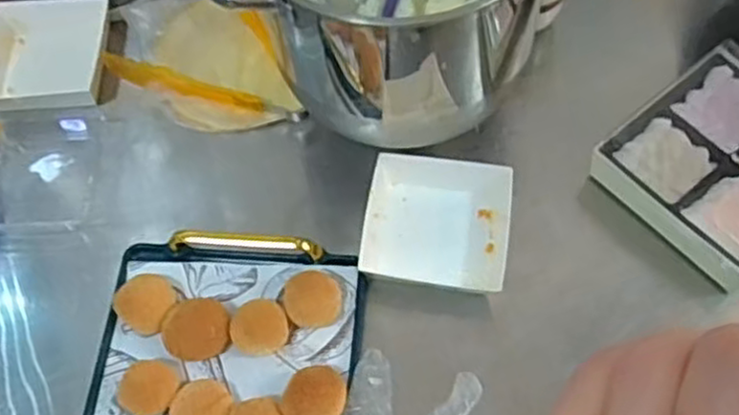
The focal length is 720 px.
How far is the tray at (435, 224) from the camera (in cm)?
64.9
